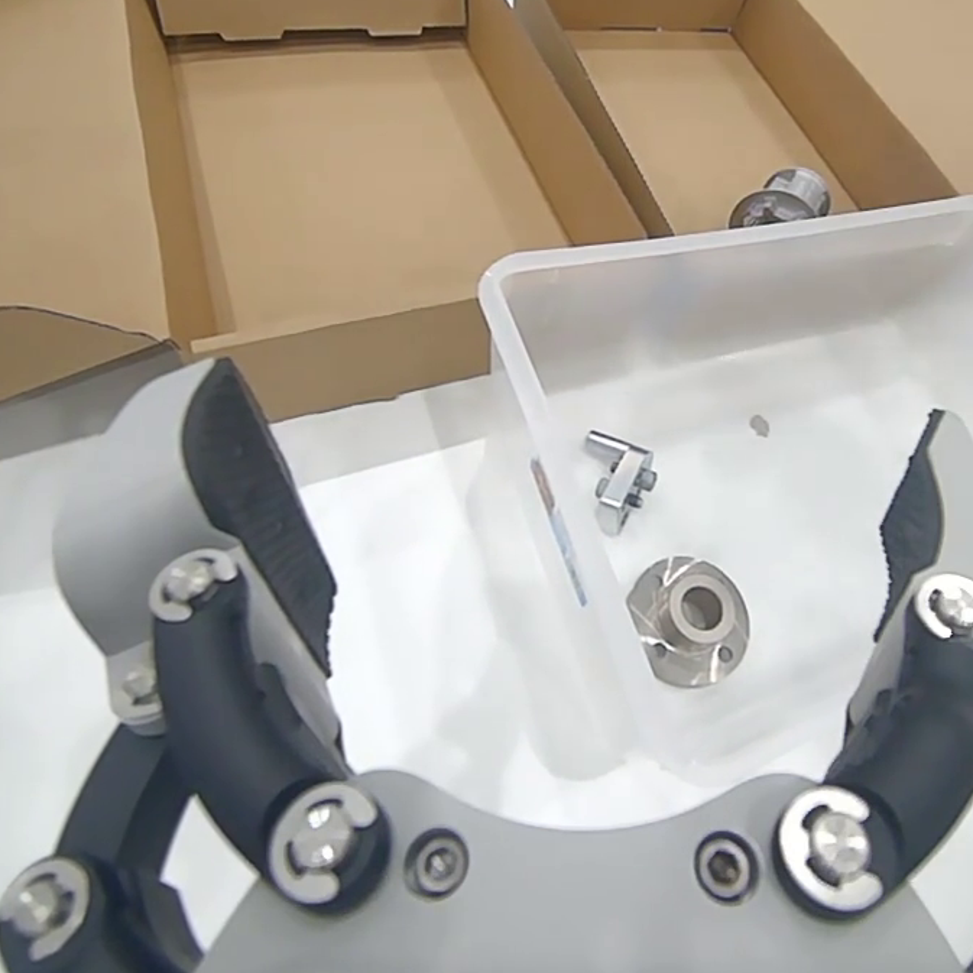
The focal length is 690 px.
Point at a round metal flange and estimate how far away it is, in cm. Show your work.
Pixel: (686, 610)
Edge pixels: (667, 558), (716, 681)
Span in pixels = √((716 − 667)² + (681 − 558)²) = 132 px
Real span ≈ 5.6 cm
Depth = focal length × real span / span in pixels = 690 × 5.6 / 132 = 29.3 cm
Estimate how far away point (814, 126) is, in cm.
52.4
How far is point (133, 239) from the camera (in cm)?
29.0
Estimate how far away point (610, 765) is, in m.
0.279
